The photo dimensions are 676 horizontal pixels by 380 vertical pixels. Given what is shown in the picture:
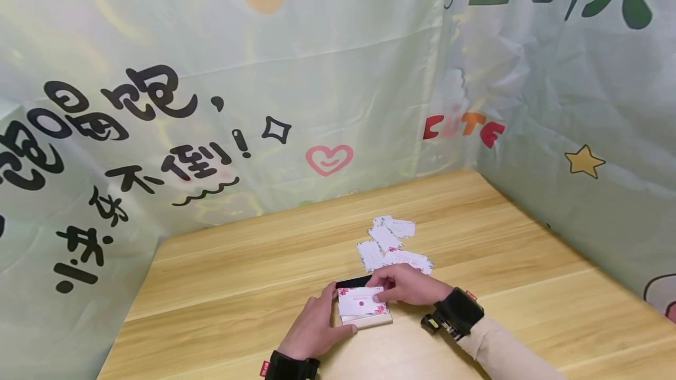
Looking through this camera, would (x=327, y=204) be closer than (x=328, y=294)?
No

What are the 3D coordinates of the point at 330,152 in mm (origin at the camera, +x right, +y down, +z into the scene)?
(-7, -107, 632)

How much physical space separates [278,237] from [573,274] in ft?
2.16

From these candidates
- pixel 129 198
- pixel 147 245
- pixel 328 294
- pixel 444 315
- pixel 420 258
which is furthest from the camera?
pixel 147 245

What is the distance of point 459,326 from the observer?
1.254 ft

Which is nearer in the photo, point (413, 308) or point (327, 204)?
point (413, 308)

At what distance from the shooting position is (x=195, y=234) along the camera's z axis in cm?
77.1

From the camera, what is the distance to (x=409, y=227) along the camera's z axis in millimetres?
644

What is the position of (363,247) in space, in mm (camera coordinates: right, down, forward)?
(75, 159, 620)

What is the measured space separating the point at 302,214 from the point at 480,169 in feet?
1.85

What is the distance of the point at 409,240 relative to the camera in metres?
0.62

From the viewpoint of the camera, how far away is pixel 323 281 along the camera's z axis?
560mm

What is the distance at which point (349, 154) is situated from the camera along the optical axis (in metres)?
0.66

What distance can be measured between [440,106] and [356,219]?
1.282ft

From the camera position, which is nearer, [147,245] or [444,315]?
[444,315]

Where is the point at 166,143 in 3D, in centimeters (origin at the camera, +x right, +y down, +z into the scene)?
(-36.4, -11.3, 54.0)

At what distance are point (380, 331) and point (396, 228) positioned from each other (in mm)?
272

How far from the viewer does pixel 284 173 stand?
67.2cm

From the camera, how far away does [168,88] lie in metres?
0.46

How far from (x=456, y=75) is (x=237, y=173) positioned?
1.965 feet

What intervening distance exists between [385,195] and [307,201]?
9.66 inches

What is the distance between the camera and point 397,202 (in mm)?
725

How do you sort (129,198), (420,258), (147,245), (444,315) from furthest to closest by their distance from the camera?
(147,245), (129,198), (420,258), (444,315)
